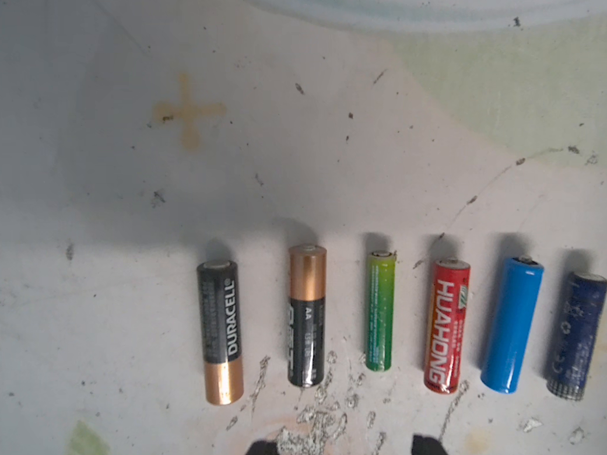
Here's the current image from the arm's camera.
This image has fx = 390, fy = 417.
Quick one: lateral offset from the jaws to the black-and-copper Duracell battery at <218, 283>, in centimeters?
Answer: 4.3 cm to the left.
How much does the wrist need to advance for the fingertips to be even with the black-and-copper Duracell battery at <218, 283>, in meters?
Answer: 0.048 m.
